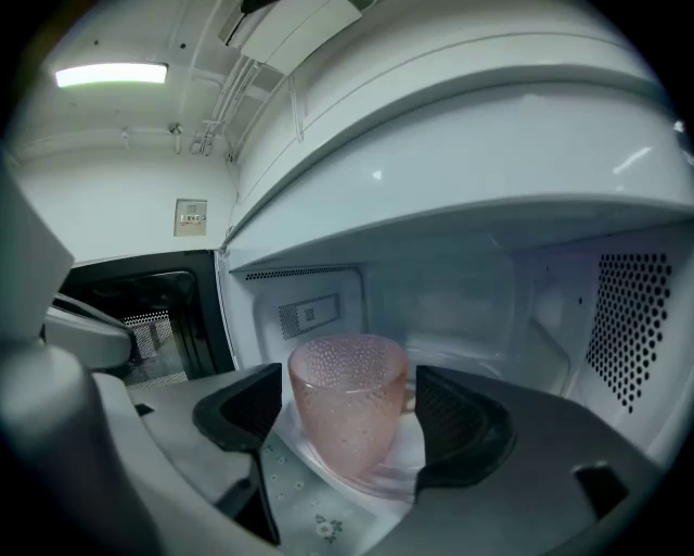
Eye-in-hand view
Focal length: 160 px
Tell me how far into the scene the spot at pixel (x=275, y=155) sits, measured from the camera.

1288 millimetres

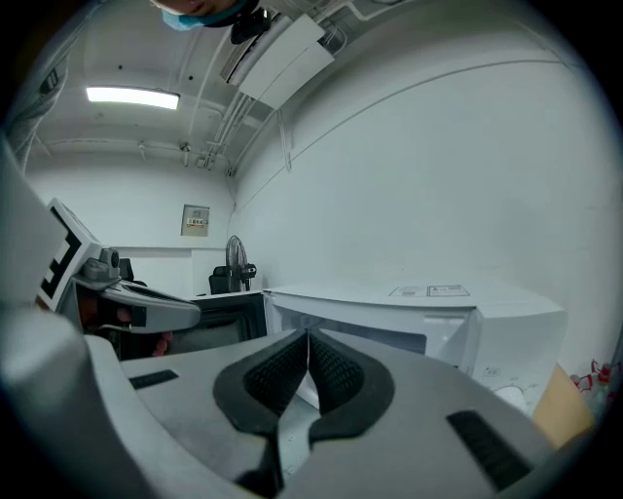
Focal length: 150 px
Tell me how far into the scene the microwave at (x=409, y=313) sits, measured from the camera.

123 millimetres

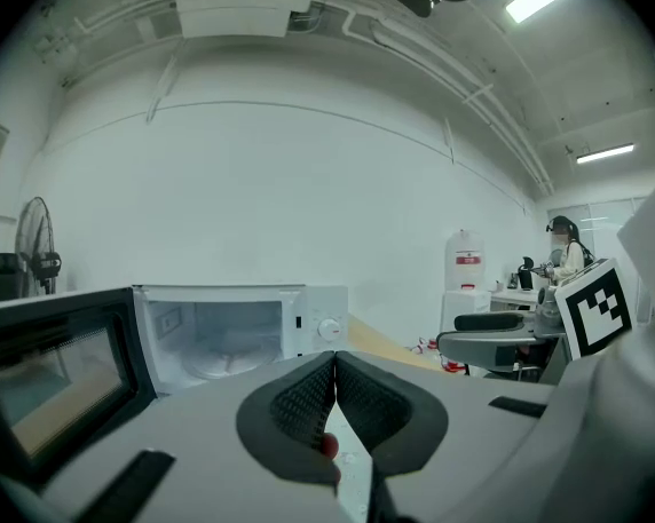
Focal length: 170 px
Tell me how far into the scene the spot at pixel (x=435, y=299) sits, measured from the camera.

1250 millimetres

